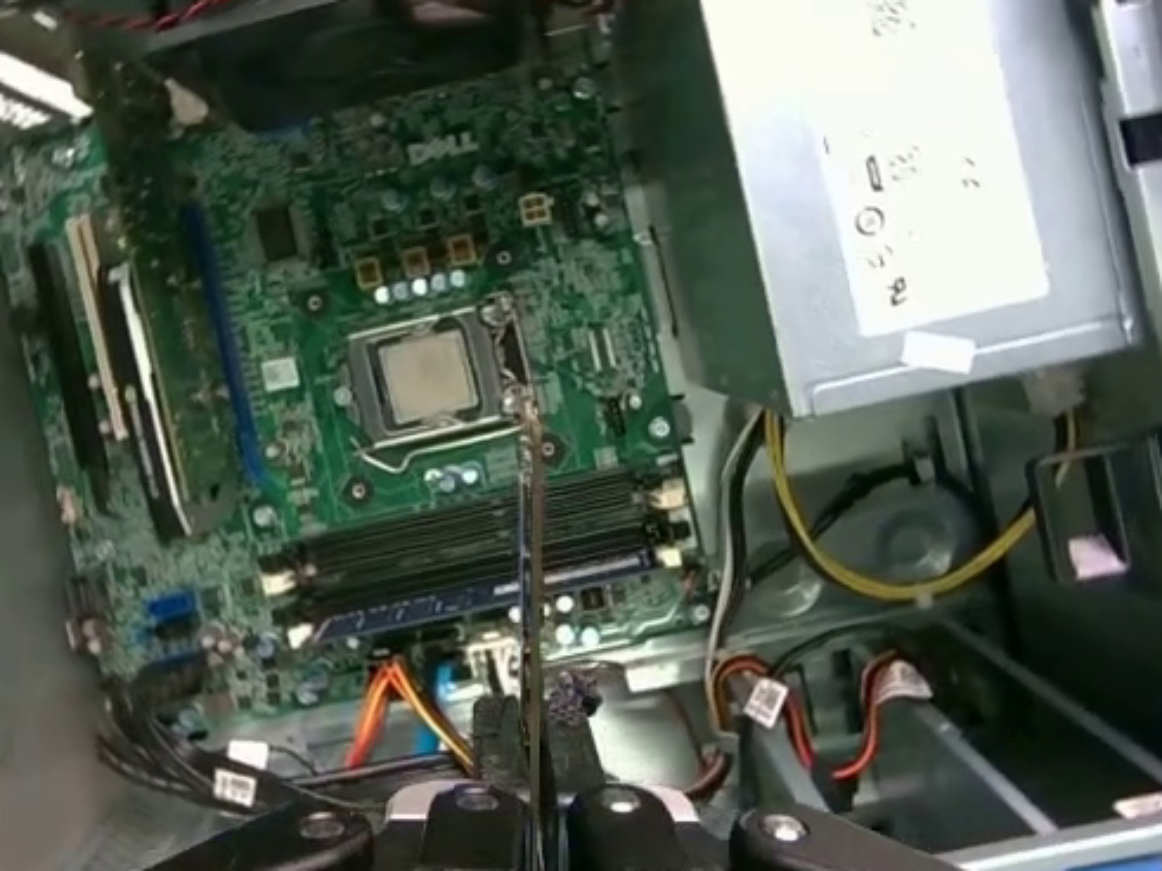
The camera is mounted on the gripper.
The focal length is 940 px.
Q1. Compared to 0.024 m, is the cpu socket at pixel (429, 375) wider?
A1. Yes.

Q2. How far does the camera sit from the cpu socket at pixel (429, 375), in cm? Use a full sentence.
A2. Along the camera's viewing axis, the cpu socket at pixel (429, 375) is 35.7 cm out.

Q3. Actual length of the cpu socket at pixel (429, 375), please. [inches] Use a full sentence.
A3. The true length of the cpu socket at pixel (429, 375), not its pixel size, is 2.6 in.

